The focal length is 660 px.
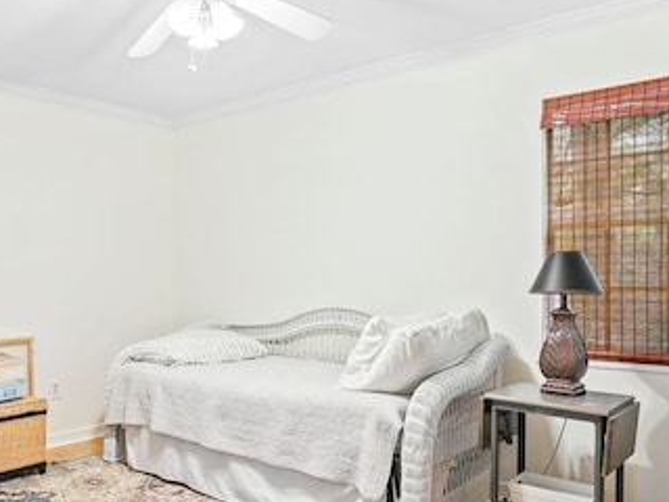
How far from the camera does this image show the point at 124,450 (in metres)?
3.94

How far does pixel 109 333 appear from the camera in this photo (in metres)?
4.64

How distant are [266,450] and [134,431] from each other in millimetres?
1092

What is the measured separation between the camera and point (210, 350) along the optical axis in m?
3.98

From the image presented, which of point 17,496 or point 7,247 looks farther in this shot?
point 7,247

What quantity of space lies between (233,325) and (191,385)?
126 centimetres

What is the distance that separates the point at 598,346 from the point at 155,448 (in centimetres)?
242

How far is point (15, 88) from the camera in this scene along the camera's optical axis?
4067 millimetres

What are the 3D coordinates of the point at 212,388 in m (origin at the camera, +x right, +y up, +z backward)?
(-0.65, -0.73, -3.41)

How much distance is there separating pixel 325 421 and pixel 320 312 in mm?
1400

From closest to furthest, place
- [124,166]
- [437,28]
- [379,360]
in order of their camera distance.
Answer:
[379,360] < [437,28] < [124,166]

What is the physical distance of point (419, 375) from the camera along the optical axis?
2.99 meters

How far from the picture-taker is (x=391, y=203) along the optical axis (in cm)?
412

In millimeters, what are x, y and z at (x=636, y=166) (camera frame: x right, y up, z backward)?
(1387, 389, -3412)

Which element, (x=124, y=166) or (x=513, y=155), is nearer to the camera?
(x=513, y=155)

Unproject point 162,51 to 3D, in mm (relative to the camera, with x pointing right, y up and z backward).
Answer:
(-983, 1128, -3663)

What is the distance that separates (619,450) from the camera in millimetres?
2854

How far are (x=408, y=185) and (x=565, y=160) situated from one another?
2.81 ft

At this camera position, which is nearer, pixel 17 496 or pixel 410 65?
pixel 17 496

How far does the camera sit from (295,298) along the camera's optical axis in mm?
4517

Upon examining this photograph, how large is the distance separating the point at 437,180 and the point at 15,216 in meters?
2.67

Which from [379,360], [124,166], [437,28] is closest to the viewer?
[379,360]

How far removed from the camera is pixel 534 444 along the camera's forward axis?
3.58 metres
